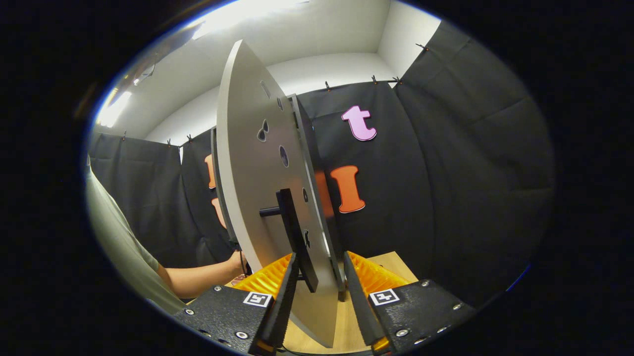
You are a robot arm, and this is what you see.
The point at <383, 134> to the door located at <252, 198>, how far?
85.0 cm

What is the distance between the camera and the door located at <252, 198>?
14.2 cm

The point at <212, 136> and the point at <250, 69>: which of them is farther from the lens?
the point at <212, 136>

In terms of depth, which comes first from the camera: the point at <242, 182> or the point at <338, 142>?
the point at <242, 182>

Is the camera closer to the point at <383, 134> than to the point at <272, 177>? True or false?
false

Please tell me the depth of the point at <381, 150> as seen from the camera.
80.0 cm

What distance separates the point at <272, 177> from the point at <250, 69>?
20.5 cm

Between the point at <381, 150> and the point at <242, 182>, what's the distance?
81.0 cm

